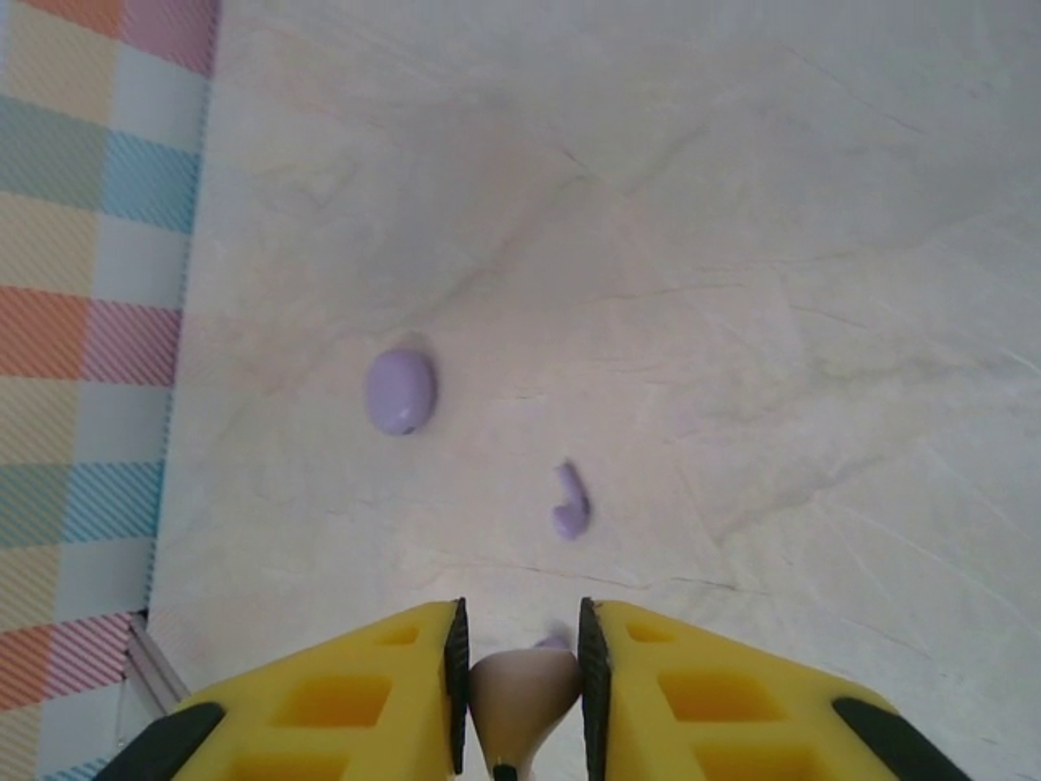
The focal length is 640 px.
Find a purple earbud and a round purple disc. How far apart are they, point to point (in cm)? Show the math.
Purple earbud: at (571, 501), depth ≈ 27.8 cm
Round purple disc: at (397, 391), depth ≈ 34.9 cm
Offset across the image ≈ 10.1 cm
Depth offset = 34.9 − 27.8 = 7.1 cm
Straight-line distance = √(offset across the image² + depth offset²) = √(10.1² + 7.1²) = 12.3 cm
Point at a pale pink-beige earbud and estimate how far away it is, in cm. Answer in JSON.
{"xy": [522, 695], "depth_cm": 8.8}
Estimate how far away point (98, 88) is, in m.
0.639
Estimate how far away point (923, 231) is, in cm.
19.4
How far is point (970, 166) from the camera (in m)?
0.186
